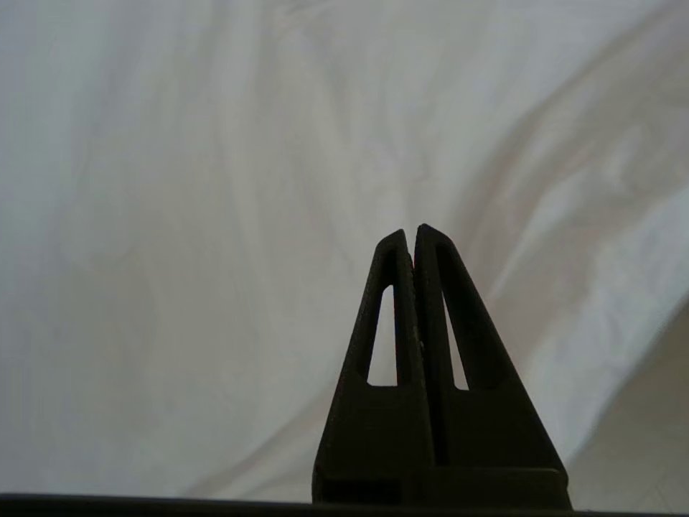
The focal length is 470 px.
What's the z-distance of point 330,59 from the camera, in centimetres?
approximately 33.8 centimetres
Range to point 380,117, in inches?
approximately 13.2 inches
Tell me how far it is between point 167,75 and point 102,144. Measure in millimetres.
approximately 62 millimetres
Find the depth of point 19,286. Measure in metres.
approximately 0.227 metres
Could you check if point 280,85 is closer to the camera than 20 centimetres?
no
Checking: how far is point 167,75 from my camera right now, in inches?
approximately 11.5 inches
